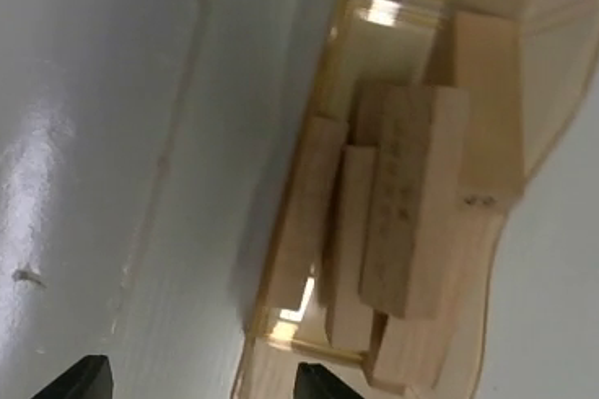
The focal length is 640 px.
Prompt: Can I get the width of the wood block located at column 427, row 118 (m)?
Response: 0.027 metres or so.

